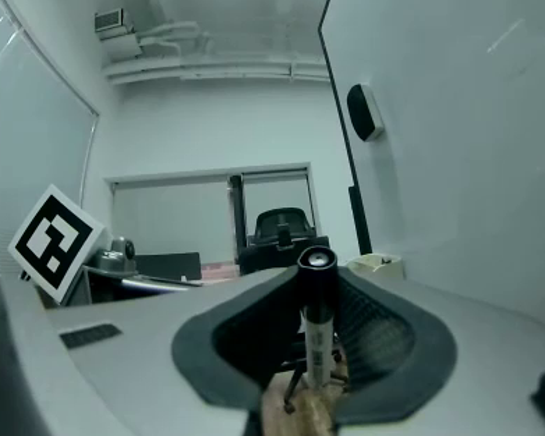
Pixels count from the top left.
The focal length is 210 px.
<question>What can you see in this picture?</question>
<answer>A dark gripper holds a marker pen upright over a pale surface in a white-walled room, with a black office chair in the background and a black-and-white square tag on the left.</answer>
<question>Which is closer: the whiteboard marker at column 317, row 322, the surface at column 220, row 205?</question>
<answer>the whiteboard marker at column 317, row 322</answer>
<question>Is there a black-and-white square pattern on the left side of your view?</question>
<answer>Yes</answer>
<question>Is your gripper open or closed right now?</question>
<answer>Closed, around an object</answer>
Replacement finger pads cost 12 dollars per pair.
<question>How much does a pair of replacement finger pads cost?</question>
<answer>12 dollars</answer>
